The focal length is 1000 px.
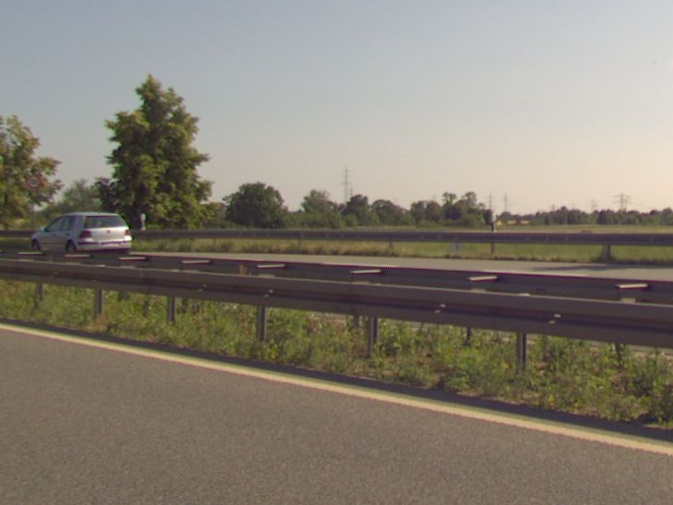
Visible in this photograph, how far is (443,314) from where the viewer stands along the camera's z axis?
8.63 metres

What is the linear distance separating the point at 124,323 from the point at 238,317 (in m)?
1.67

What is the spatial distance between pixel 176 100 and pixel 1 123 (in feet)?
53.0

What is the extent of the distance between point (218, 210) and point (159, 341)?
3673 centimetres

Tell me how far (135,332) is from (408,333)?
3.90 metres

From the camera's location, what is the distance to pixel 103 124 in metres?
47.9

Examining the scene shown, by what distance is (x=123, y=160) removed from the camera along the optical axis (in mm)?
45748

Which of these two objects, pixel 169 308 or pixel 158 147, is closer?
pixel 169 308

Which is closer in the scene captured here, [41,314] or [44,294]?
[41,314]

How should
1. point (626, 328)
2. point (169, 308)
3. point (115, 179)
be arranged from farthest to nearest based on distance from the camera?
point (115, 179), point (169, 308), point (626, 328)

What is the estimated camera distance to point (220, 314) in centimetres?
1356

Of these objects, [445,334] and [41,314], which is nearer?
[445,334]

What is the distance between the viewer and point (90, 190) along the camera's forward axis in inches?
1867

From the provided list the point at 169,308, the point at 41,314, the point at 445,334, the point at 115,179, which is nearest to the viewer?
the point at 445,334

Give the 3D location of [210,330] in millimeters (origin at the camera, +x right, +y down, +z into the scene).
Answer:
(-1460, 907, 12780)

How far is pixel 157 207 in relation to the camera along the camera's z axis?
46265mm

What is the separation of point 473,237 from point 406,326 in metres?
18.2

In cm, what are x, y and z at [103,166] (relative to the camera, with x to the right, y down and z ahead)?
(-1007, -382, 4742)

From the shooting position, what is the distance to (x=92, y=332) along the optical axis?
43.2ft

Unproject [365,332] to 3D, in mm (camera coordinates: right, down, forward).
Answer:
(371, 886, 11603)

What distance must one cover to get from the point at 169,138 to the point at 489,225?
73.7 ft

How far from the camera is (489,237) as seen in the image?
28.0 metres

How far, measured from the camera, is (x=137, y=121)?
4616cm
